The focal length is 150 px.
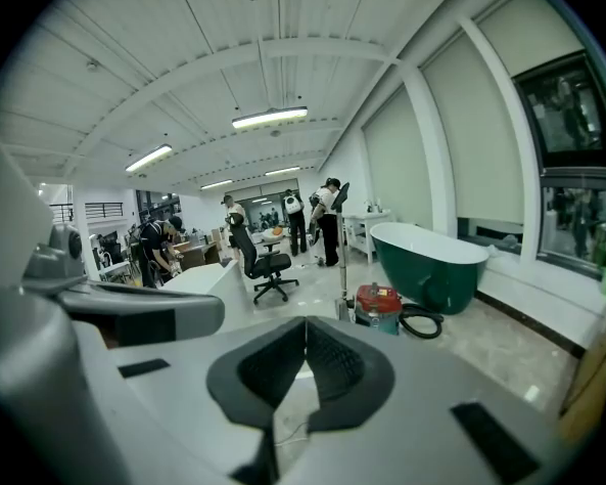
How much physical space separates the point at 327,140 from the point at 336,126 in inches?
43.85

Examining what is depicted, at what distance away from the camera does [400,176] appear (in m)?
2.024

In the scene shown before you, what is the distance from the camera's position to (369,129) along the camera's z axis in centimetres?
242.5

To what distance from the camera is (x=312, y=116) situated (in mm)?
2551

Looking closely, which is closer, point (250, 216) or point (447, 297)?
point (447, 297)

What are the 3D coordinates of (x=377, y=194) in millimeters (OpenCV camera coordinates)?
(1454, -926, 2751)

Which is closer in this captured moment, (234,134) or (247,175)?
(234,134)

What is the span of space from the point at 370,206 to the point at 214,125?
3.272 meters

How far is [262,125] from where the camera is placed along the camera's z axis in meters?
2.597

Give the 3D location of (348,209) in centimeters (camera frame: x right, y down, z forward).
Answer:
(123.1, -88.9, 397.4)

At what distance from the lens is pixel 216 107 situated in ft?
5.718

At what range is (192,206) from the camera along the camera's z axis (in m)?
4.606

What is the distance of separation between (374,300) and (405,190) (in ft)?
6.408

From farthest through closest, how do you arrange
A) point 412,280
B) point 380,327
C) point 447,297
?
1. point 412,280
2. point 447,297
3. point 380,327

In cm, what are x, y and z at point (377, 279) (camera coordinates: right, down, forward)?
(95.4, 48.4, 183.6)

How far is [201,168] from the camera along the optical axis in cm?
382.6

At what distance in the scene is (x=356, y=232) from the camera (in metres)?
2.325

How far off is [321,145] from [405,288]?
14.634 ft

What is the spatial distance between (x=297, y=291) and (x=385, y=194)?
2212 millimetres

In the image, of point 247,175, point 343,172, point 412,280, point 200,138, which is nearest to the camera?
point 412,280

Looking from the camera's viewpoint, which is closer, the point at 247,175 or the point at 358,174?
the point at 358,174

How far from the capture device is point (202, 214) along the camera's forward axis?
15.276 ft

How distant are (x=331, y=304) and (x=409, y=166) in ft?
6.941
